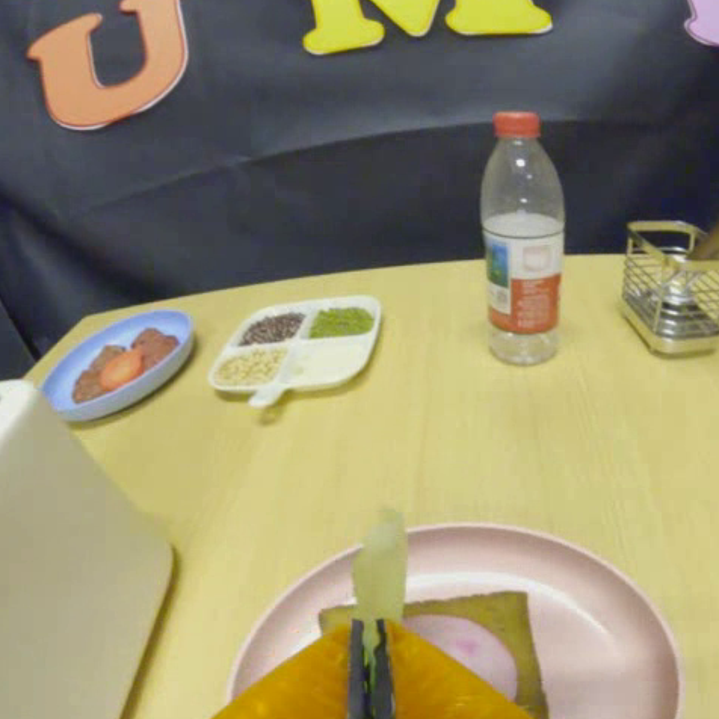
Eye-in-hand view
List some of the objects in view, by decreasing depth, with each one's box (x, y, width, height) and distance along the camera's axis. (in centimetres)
white divided plate: [208, 295, 174, 113]; 44.3 cm
clear plastic bottle: [480, 112, 85, 254]; 30.9 cm

